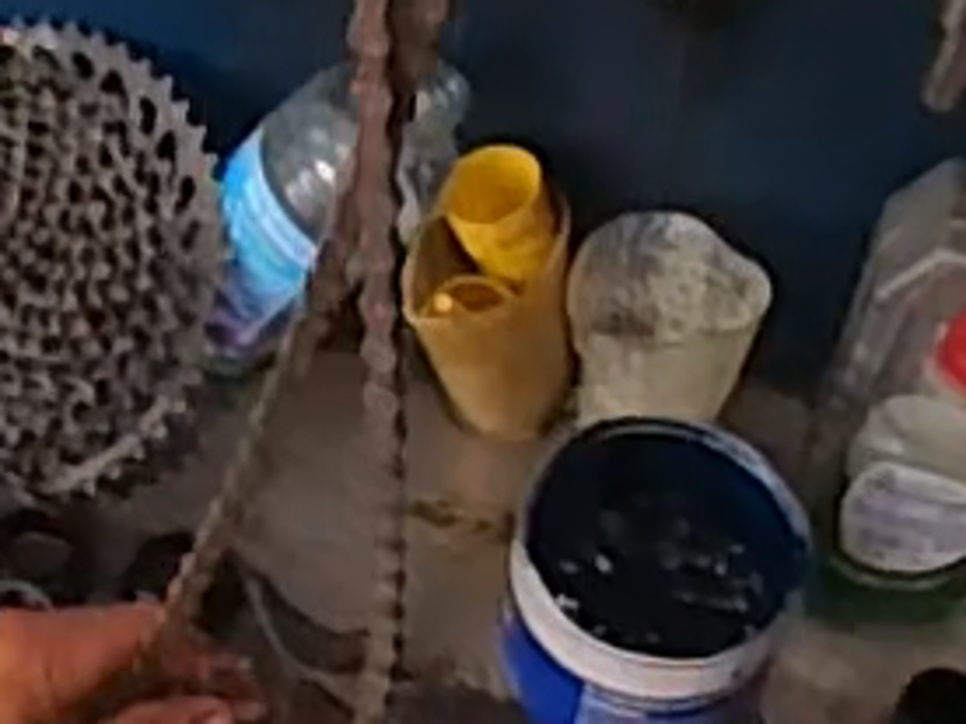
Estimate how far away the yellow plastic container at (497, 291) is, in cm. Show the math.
Endpoints: (490, 142), (497, 442)
Real span ≈ 12.1 cm
Span in the image = √((497 − 490)² + (442 − 142)²) = 300 px
Focal length ≈ 1960 px
Distance = focal length × real span ÷ span in the image = 1960 × 12.1 ÷ 300 = 79.1 cm
